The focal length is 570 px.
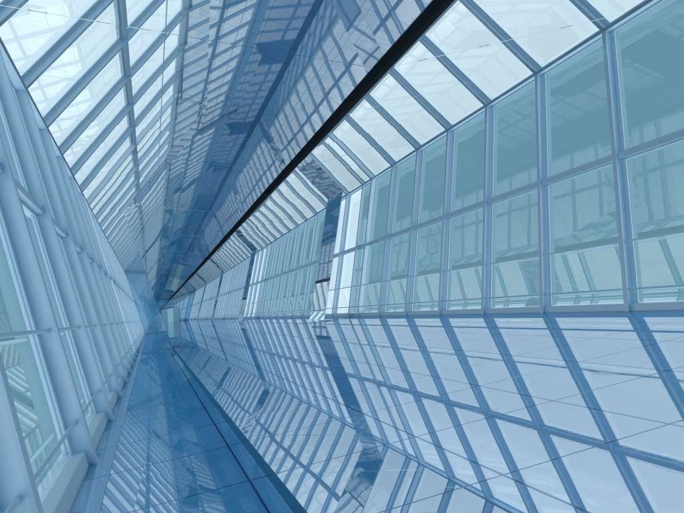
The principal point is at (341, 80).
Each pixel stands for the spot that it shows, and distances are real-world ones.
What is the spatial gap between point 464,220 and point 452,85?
29.8 m

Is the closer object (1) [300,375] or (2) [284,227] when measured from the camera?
(1) [300,375]

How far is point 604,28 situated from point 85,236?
35.8 ft

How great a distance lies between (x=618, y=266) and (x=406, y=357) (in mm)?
40197

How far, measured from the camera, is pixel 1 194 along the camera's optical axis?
450 centimetres

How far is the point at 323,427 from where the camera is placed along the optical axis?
402 centimetres

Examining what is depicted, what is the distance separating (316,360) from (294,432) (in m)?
4.42

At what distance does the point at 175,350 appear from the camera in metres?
15.9

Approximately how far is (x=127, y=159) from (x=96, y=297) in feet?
10.9

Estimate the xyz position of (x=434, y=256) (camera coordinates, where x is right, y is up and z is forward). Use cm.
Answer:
(589, -1124, 3599)

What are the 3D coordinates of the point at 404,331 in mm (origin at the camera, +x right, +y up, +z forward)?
(1154, -4644, 10448)

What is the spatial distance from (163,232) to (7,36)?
1691 centimetres

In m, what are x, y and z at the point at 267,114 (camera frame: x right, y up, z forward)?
(-1.23, -0.57, 9.32)

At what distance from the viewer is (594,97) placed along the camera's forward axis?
154 feet

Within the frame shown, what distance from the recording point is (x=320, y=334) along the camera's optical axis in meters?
13.0

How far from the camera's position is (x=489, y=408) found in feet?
12.5

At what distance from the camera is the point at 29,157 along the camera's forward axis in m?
6.49

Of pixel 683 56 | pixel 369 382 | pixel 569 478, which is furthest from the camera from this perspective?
pixel 683 56

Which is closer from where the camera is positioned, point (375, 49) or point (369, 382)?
point (369, 382)

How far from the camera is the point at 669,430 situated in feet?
9.22

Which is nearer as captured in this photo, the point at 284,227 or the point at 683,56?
the point at 284,227

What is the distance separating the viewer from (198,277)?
49.6 meters

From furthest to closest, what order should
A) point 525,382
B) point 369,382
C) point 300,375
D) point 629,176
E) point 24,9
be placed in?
point 629,176, point 300,375, point 24,9, point 369,382, point 525,382
